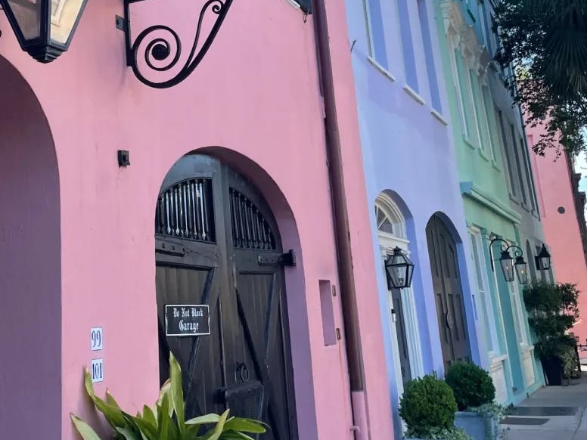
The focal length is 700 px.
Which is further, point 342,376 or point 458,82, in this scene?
point 458,82

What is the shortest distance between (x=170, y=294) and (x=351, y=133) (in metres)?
3.35

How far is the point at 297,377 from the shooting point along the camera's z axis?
5.74 metres

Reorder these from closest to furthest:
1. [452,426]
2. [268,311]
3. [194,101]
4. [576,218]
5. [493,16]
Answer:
[194,101], [268,311], [452,426], [493,16], [576,218]

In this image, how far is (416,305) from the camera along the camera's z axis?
28.2 ft

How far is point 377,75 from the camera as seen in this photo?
835 cm

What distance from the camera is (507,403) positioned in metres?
11.9

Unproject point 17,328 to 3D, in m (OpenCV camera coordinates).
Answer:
(-1.32, 0.52, 3.24)

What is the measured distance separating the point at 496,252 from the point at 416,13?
211 inches

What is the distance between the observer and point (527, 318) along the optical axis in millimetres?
15754

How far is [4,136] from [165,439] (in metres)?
1.67

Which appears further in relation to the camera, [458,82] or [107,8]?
[458,82]

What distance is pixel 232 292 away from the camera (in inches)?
202

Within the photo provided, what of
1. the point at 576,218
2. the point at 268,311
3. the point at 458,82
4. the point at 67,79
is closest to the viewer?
the point at 67,79

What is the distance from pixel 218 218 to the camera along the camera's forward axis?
5133mm

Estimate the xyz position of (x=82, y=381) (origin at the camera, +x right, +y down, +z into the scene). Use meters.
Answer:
(-1.01, 0.78, 3.28)

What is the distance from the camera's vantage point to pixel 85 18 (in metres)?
3.78

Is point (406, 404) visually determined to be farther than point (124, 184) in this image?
Yes

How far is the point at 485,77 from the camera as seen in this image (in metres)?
15.1

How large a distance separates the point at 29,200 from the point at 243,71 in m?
2.57

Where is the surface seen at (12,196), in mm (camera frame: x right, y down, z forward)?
(-1377, -114, 3356)

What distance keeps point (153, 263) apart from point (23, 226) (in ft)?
2.94

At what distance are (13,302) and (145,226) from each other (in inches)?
37.4
